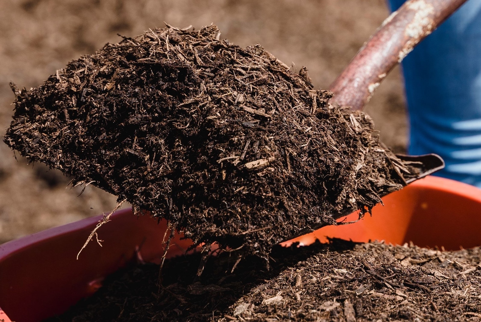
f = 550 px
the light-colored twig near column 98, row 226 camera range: 459 millimeters.
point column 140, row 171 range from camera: 445 millimeters.
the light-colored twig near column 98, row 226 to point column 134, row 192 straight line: 45 millimeters.
